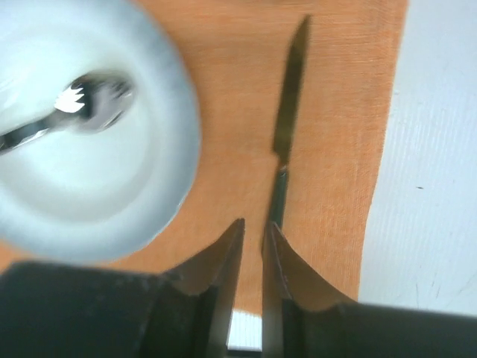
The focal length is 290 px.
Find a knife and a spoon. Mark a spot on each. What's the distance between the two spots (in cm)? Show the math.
Knife: at (297, 52), depth ≈ 22.2 cm
Spoon: at (98, 97), depth ≈ 21.5 cm
Gap in the image plane ≈ 15.6 cm
Depth gap = 22.2 - 21.5 = 0.7 cm
Straight-line distance = sqrt(gap in the image plane^2 + depth gap^2) = sqrt(15.6^2 + 0.7^2) = 15.6 cm
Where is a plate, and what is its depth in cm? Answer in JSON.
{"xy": [86, 198], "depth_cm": 24.1}
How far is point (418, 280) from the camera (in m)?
0.29
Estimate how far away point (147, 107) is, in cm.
21.6
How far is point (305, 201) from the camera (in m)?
0.25
